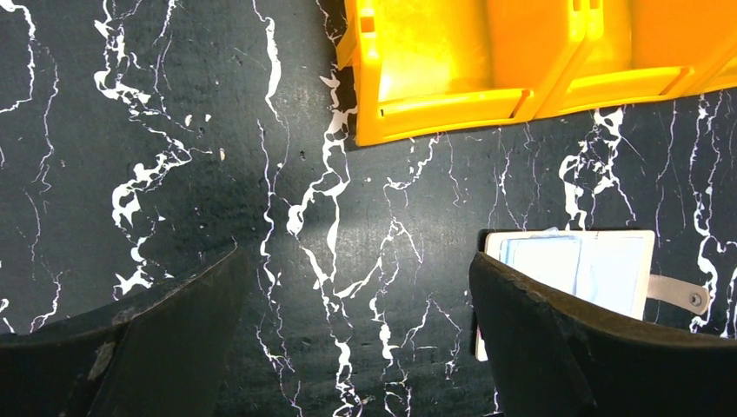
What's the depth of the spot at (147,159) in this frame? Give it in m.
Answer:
The depth is 0.233 m.
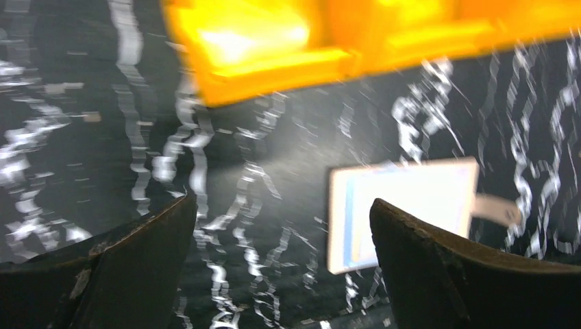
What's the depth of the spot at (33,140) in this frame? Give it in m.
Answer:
The depth is 0.214 m.
